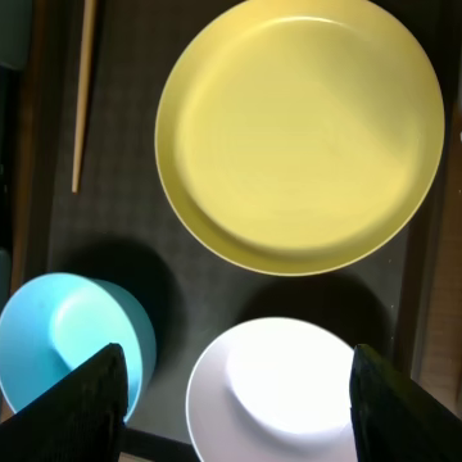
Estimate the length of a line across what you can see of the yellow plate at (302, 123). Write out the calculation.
Actual size ≈ 18.5 cm
Opposite edges: (155, 137), (443, 137)
Apparent size = 443 − 155 = 288 px
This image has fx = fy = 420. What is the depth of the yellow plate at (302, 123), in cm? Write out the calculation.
Depth = focal length × actual size / apparent size = 420 × 18.5 / 288 = 27.0 cm
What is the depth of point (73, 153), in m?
0.331
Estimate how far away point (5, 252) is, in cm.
34.6
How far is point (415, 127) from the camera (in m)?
0.256
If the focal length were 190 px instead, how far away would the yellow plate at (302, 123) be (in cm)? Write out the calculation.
Depth = focal length × actual size / apparent size = 190 × 18.5 / 288 = 12.2 cm
